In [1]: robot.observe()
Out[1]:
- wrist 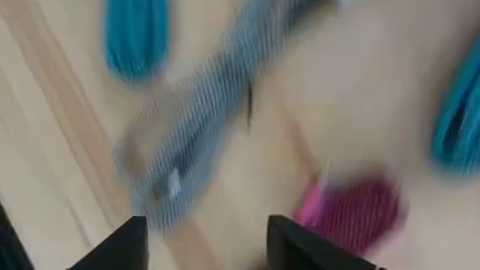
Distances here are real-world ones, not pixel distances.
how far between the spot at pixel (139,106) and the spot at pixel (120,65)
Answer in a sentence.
They're about 2.2 centimetres apart.
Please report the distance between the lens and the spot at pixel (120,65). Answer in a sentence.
Its depth is about 20.1 centimetres.
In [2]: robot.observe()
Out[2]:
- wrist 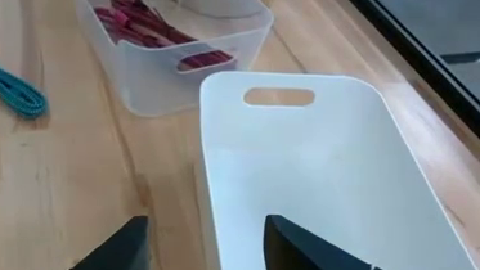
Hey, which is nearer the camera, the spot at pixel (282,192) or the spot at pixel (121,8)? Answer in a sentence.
The spot at pixel (282,192) is in front.
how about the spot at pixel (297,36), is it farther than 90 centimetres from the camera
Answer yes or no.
no
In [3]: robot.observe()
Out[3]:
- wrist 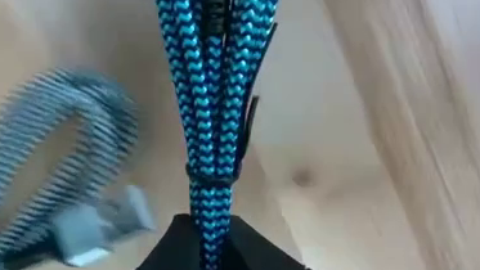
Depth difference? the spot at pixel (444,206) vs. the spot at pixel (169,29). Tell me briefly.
Approximately 5.3 centimetres.
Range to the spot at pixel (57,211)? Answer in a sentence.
I'd say 11.1 centimetres.
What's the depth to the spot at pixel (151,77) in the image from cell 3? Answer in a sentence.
The camera is 11.9 centimetres from the spot at pixel (151,77) in the image from cell 3.
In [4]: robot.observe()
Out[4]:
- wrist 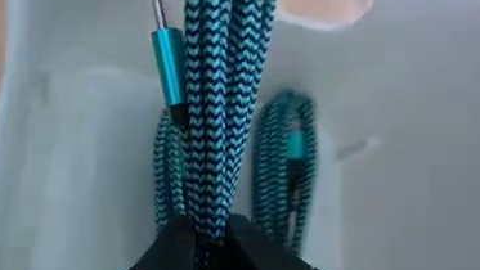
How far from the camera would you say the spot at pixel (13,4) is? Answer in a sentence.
That's 15.4 centimetres.
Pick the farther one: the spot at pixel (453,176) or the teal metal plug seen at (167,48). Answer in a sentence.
That would be the spot at pixel (453,176).
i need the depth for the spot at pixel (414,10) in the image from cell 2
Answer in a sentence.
It's roughly 261.5 centimetres from the lens.
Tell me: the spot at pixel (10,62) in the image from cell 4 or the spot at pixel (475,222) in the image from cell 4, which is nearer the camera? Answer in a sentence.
I'd say the spot at pixel (10,62) in the image from cell 4.
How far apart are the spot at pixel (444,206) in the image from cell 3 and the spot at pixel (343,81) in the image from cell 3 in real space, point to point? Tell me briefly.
Looks like 5.3 centimetres.
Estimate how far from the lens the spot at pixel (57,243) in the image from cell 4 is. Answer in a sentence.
It's about 13.0 centimetres away.
